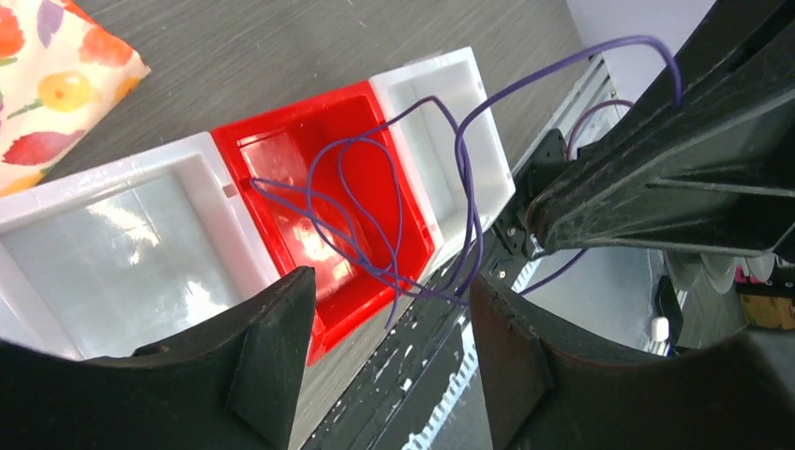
Horizontal alignment with the cloth at column 73, row 69 requires moving which way, left or right? Format: JSON
Answer:
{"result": "left"}
Looking down the gripper's axis, how far ahead of the tips is the cloth at column 73, row 69? I need it in inches. Format: JSON
Answer:
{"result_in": 5.4}
